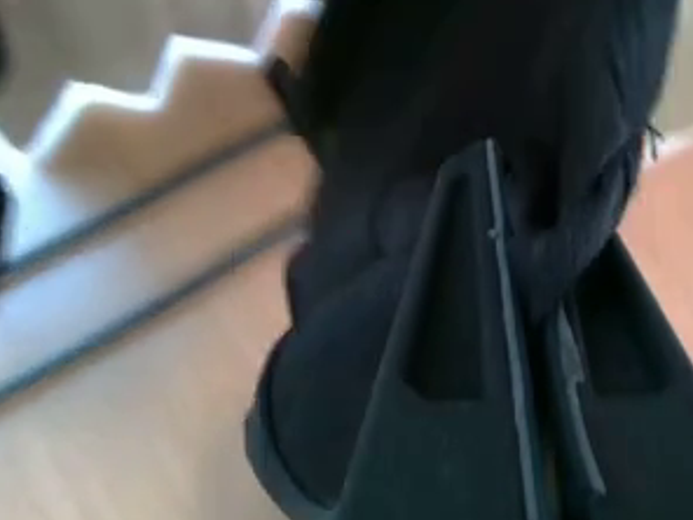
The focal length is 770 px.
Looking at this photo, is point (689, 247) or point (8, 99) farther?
point (689, 247)

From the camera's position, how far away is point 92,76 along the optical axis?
1.18 m

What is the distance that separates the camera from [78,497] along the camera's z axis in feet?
3.86

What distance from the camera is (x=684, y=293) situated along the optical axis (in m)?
1.32

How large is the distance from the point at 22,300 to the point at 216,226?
30.4cm

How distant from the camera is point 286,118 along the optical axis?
1.33 meters

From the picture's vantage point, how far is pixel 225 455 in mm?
1200

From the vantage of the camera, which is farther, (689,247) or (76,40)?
(689,247)

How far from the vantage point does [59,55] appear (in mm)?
1128

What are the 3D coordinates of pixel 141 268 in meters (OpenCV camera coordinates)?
(-0.317, 0.011, 1.261)

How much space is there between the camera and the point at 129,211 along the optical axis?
1282 mm

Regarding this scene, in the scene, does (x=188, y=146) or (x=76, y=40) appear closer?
(x=76, y=40)

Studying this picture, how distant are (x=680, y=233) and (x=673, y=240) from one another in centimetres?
2.1

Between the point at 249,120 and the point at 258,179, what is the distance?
0.357ft

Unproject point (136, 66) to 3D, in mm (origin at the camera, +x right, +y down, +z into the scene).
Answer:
(-308, -289, 1171)

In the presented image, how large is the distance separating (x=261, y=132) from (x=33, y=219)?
377 mm

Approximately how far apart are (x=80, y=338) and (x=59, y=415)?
0.11m

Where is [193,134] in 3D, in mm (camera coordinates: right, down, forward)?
(-253, -212, 1320)

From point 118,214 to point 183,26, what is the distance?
31.7cm

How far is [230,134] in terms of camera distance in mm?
1327

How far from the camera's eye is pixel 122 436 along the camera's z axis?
119.9 centimetres
